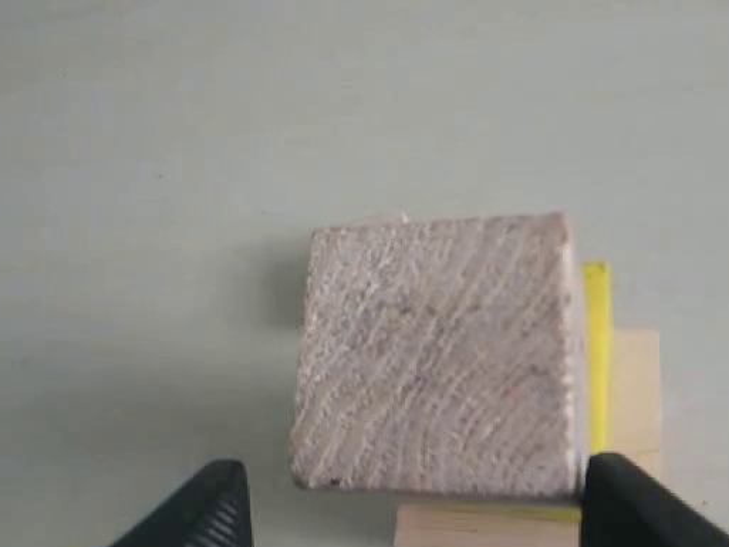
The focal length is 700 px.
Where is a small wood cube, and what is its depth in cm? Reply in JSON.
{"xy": [442, 361], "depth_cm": 12.7}
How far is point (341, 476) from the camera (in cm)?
12.6
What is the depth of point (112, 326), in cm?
41.0
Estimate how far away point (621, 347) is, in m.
0.229
